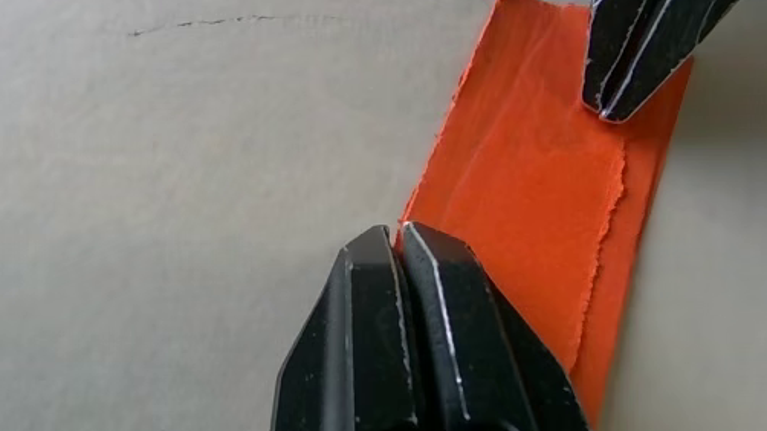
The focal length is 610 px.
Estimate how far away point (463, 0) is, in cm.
12.8
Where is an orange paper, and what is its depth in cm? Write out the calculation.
Position in the image: (540, 185)
Edges: (426, 170), (643, 228)
Size in the image = √((643 - 426)² + (228 - 170)²) = 225 px
Physical size ≈ 3.9 cm
Depth = focal length × physical size / size in the image = 610 × 3.9 / 225 = 10.6 cm
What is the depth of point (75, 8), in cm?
13.2
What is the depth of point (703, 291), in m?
0.101
